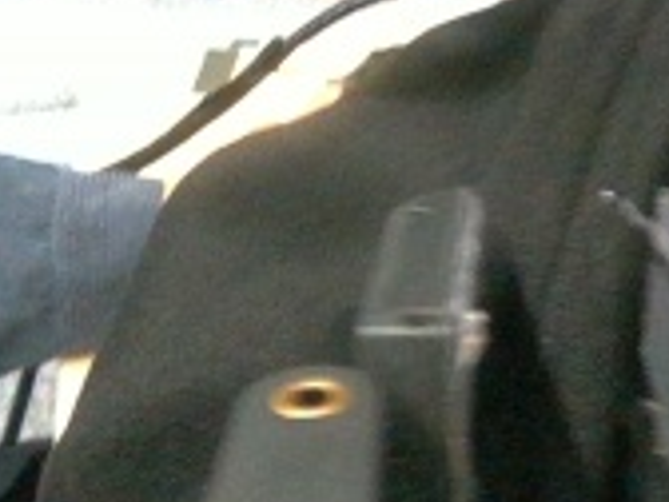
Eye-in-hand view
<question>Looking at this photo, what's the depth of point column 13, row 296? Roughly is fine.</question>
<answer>41 centimeters</answer>
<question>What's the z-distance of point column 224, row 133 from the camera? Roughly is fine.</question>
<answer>44 centimeters</answer>
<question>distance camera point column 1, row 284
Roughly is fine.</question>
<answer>41 centimeters</answer>
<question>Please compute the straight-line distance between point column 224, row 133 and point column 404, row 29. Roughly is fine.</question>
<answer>12 centimeters</answer>
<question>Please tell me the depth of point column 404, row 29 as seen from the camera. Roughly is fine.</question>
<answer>37 centimeters</answer>
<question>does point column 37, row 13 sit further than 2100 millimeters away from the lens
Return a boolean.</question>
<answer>False</answer>
